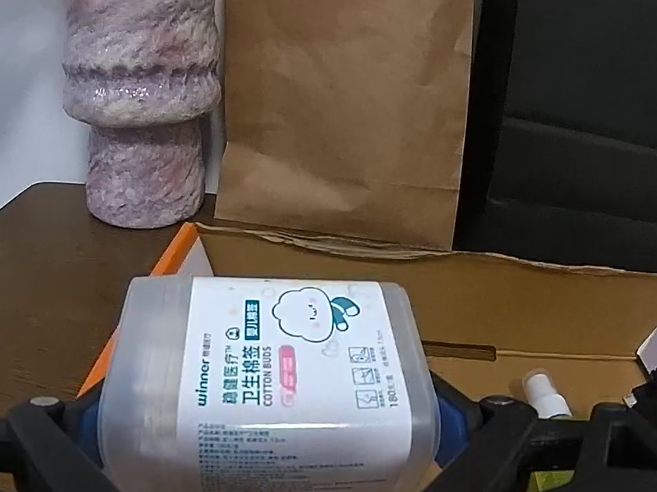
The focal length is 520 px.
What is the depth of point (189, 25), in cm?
35.7
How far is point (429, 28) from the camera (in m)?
0.365
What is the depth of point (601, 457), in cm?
7.0
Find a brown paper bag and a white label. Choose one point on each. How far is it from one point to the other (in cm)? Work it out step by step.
Brown paper bag: pixel (347, 17), depth ≈ 37.2 cm
White label: pixel (294, 392), depth ≈ 11.7 cm
Offset in the image plane ≈ 21.8 cm
Depth offset = 37.2 − 11.7 = 25.5 cm
Total distance = √(offset in the image plane² + depth offset²) = √(21.8² + 25.5²) = 33.5 cm
